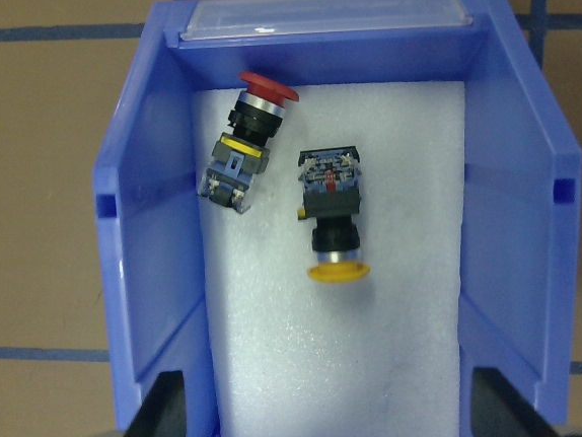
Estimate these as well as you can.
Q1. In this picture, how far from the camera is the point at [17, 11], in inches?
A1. Around 12.8 inches.

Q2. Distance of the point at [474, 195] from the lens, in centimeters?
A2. Looks like 28.7 centimeters.

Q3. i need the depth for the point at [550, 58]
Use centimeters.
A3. It's about 31.0 centimeters away.

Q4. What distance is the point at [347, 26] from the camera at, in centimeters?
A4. It's about 25.7 centimeters away.

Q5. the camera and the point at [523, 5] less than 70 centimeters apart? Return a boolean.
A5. True

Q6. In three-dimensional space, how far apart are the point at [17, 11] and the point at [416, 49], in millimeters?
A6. Around 272 millimeters.

